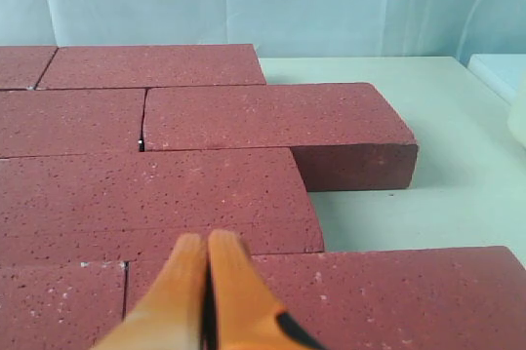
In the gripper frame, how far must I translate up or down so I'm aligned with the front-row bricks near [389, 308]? Down 0.109 m.
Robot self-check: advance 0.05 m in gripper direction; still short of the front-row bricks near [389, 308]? Yep.
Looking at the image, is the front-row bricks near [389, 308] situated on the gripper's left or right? Right.
